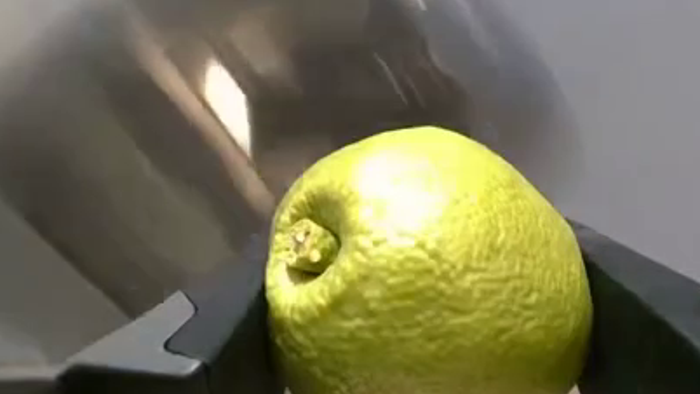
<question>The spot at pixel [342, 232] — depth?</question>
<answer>approximately 81 mm</answer>
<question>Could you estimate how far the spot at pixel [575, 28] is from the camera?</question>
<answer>approximately 232 mm</answer>
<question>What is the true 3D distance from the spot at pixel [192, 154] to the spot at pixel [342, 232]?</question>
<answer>approximately 173 mm</answer>
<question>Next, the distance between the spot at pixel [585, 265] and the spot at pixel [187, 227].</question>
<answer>approximately 191 mm</answer>
